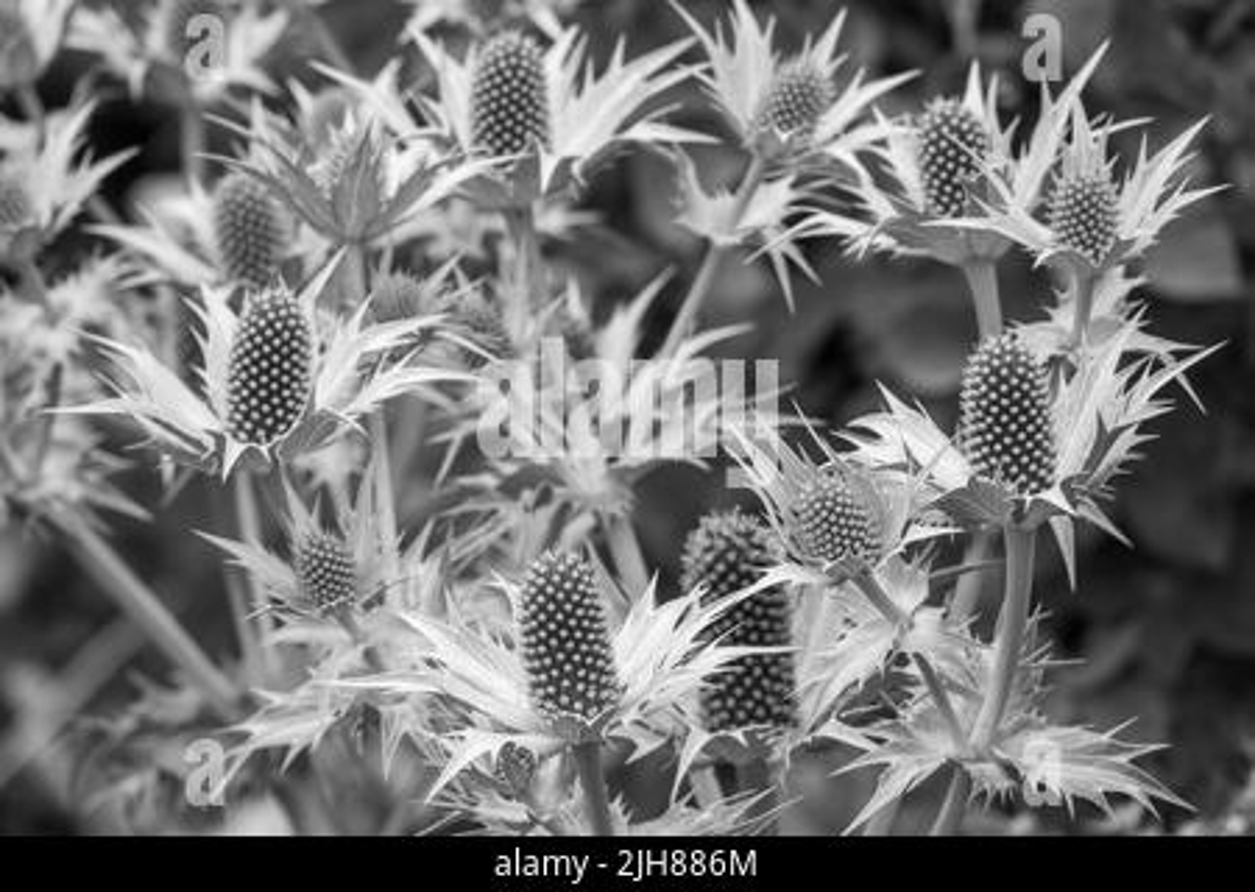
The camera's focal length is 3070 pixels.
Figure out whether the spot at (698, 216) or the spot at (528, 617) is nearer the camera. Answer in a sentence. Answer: Comparing how far the spot at (528, 617) and the spot at (698, 216) are from the camera, the nearer is the spot at (528, 617).
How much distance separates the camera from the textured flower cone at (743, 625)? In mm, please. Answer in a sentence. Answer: The textured flower cone at (743, 625) appears at a camera distance of 577 millimetres.
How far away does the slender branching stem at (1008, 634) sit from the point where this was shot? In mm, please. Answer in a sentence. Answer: The slender branching stem at (1008, 634) sits 563 millimetres from the camera.
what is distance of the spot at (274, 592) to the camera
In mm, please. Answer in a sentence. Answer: Along the camera's viewing axis, the spot at (274, 592) is 589 millimetres out.
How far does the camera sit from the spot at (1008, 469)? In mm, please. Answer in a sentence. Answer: Seen from the camera, the spot at (1008, 469) lies at a depth of 549 millimetres.
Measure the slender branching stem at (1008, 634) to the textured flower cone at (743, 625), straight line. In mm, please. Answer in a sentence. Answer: The distance separating the slender branching stem at (1008, 634) and the textured flower cone at (743, 625) is roughly 50 millimetres.
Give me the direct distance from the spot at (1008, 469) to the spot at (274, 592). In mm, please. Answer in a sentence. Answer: A straight line from the spot at (1008, 469) to the spot at (274, 592) would be 144 millimetres long.
